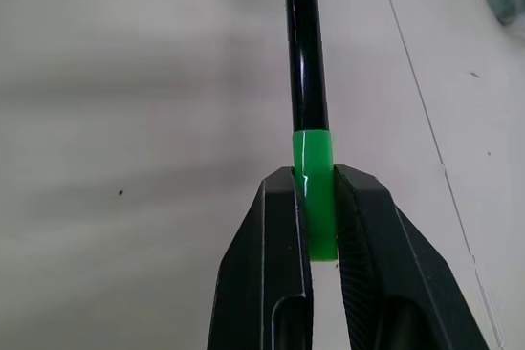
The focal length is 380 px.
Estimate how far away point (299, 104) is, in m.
0.105
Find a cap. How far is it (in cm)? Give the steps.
Position in the image: (315, 168)
Opposite edges: (312, 130), (317, 260)
Apparent size = √((317 - 312)² + (260 - 130)²) = 130 px
True size ≈ 3.3 cm
Depth = focal length · true size / apparent size = 380 · 3.3 / 130 = 9.6 cm
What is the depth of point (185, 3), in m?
0.196
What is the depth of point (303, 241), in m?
0.068
